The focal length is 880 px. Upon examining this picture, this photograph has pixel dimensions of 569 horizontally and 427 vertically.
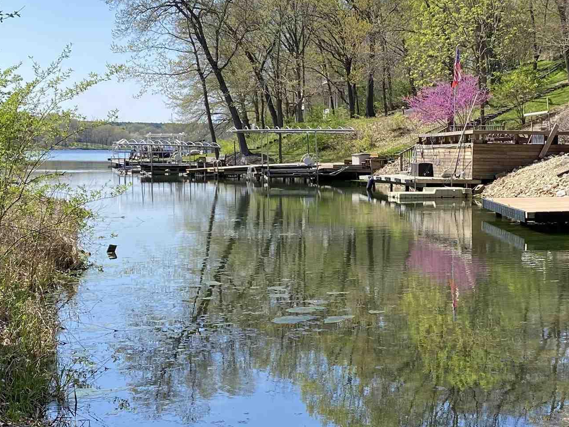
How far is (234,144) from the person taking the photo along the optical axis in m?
69.3

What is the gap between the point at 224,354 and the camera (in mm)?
11313

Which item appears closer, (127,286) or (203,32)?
(127,286)

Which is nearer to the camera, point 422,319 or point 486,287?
point 422,319

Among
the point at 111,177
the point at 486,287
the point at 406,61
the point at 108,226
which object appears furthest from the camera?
the point at 111,177

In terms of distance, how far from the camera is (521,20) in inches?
1895

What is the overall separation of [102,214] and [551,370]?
965 inches

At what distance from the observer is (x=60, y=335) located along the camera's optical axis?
40.1ft

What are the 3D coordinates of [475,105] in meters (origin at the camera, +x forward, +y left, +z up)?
(44.49, -9.71, 5.49)

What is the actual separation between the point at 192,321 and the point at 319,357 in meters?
3.14

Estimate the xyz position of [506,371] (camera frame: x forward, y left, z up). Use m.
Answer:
(9.85, -2.54, -1.80)

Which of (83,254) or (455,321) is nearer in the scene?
(455,321)

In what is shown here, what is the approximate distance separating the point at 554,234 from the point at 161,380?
14.9 metres

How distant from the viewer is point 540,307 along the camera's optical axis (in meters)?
13.4

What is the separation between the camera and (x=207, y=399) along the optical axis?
31.0ft

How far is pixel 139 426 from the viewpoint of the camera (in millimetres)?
8598

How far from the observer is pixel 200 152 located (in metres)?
69.4

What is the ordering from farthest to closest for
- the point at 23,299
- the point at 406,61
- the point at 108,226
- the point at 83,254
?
the point at 406,61, the point at 108,226, the point at 83,254, the point at 23,299

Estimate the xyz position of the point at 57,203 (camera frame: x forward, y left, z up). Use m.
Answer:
(18.97, 4.76, 0.19)

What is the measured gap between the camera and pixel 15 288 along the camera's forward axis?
12420 millimetres

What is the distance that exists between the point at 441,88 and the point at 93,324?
117 feet

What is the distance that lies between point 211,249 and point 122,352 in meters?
11.3

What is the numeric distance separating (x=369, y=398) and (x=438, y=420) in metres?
1.00
